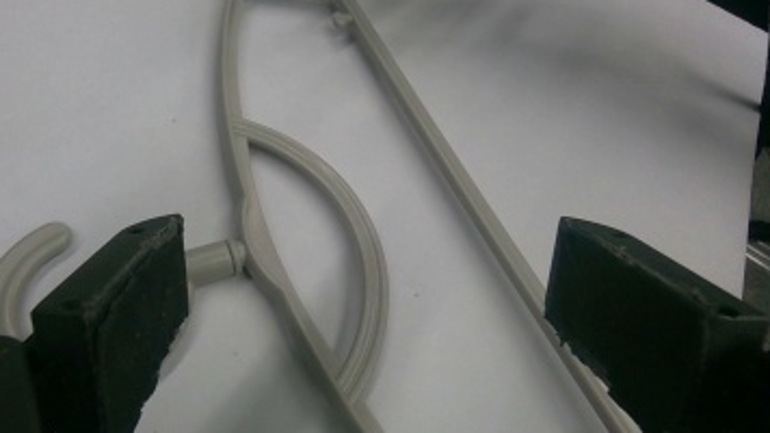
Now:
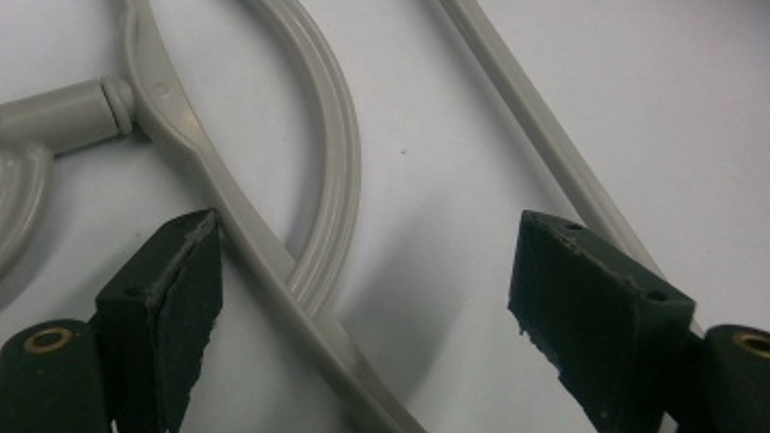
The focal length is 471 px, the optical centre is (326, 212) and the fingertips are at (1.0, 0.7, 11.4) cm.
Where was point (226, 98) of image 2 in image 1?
[299, 252]
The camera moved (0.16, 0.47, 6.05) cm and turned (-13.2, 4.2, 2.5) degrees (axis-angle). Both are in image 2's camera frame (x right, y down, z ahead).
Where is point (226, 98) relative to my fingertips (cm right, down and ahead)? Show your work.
Same point in image 1: (299, 252)
Lens distortion: small
Without the rotation = (299, 252) rotated by (13.2, -4.2, -2.5) degrees = (263, 145)
Disparity in y = 145 - 98 = 47 px
Pixels from centre = 145 - 212 = -67 px
Depth = (focal length * move down - pixels from centre * move ahead) / disparity = (471 * 0.47 - (-67) * 6.05) / 47 = (221.37 - (-405.35)) / 47 = 626.72 / 47 = 13.3 cm
Right of the camera = (x - centre x) * depth / focal length = (226 - 326) * 13.3 / 471 = -2.8 cm
Down from the camera = (y - centre y) * depth / focal length = (98 - 212) * 13.3 / 471 = -3.2 cm
Offset = (right, down, depth) - fingertips = (-2.8, -3.2, 13.3) - (1.0, 0.7, 11.4) = (-3.8, -3.9, 1.9) cm
Would the fingertips close on that exact spot? no
